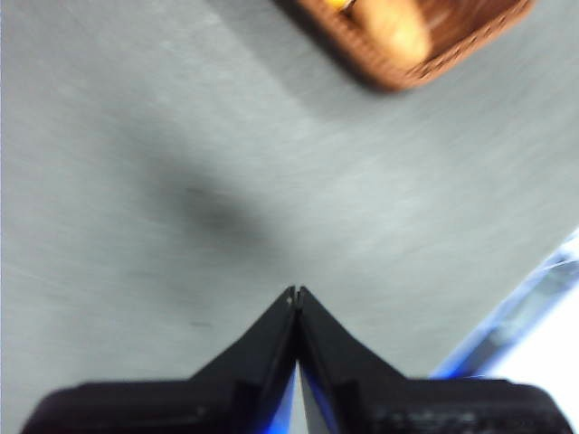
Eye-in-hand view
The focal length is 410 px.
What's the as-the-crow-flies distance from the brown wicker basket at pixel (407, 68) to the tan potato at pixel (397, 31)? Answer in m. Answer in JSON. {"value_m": 0.041}
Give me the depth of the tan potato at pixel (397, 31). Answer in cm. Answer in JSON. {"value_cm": 42.2}
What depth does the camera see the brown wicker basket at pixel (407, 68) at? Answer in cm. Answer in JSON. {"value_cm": 41.6}
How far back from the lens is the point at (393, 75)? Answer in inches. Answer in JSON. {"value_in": 14.9}
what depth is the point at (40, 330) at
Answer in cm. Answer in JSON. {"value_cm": 34.2}
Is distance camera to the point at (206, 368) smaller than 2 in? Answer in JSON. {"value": false}
